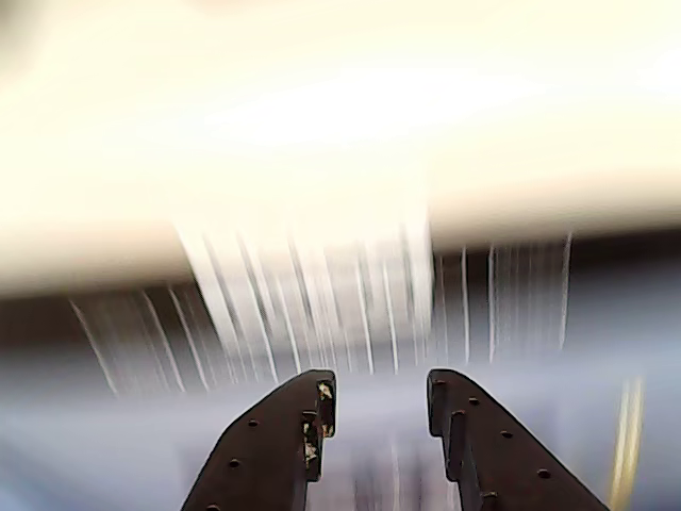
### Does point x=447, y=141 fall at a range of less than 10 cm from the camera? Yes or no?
no

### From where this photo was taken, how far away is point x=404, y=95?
around 18.5 cm

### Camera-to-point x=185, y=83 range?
around 18.8 cm

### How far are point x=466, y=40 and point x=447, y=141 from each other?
around 2.7 cm

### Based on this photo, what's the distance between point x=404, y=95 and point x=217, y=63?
around 5.2 cm

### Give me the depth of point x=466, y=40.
around 18.2 cm

